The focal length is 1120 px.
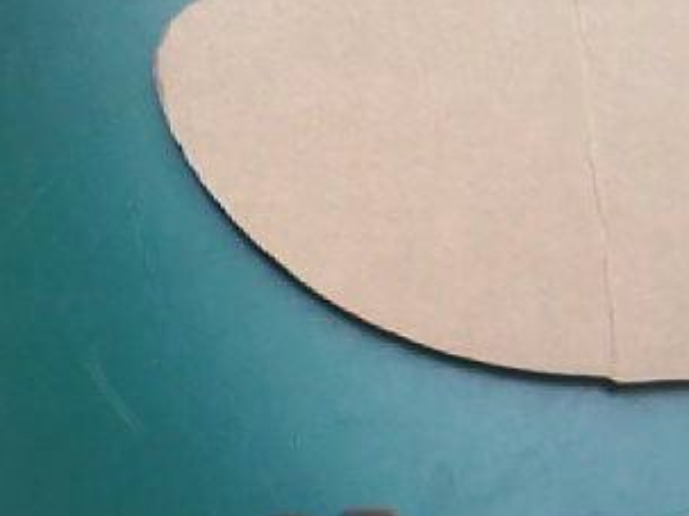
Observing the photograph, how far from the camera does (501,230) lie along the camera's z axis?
9.04 inches

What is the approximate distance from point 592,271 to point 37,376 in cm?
11.4

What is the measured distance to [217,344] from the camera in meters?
0.226

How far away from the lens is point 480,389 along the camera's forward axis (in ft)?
0.722

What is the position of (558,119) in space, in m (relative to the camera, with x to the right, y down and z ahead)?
(0.044, -0.029, 0.237)

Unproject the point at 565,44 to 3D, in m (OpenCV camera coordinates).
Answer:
(0.047, -0.045, 0.242)

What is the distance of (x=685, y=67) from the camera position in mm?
239

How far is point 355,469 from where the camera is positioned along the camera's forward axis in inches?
8.52

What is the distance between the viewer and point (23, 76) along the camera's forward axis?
247 millimetres

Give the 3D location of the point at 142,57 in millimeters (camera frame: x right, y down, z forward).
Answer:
(-44, -44, 247)

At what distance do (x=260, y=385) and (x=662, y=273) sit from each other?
0.272 feet

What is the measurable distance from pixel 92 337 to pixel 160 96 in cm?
5.5

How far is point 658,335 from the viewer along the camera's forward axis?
0.726 feet

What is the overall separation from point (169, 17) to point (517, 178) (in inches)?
3.32

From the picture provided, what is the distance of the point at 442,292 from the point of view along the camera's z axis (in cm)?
22.6

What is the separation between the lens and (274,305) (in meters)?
0.228

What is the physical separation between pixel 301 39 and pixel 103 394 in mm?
87

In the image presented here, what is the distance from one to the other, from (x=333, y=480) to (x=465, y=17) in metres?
0.103
